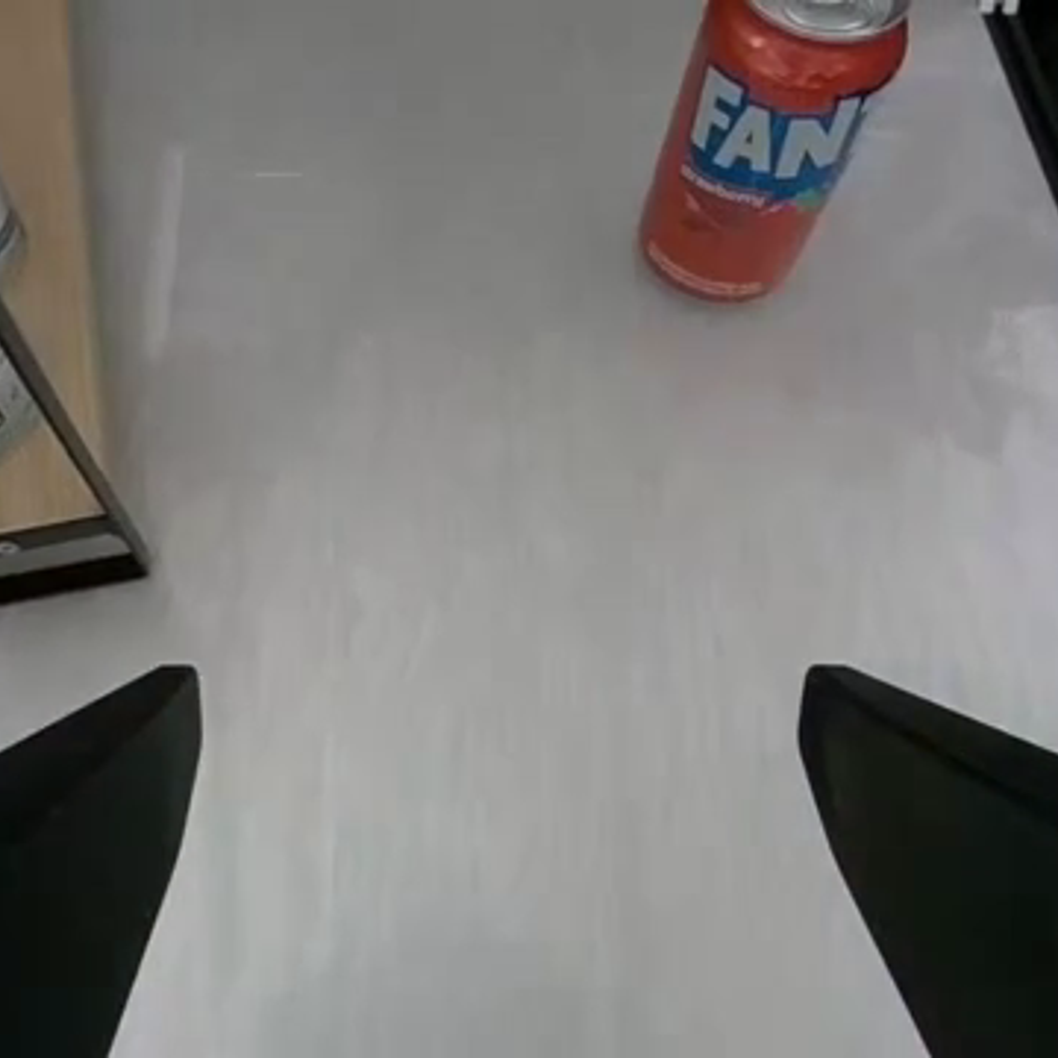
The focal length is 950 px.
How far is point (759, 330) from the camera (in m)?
0.383
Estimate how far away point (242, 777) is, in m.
0.307
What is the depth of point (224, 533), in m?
0.343
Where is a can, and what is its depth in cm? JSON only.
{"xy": [797, 60], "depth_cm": 28.9}
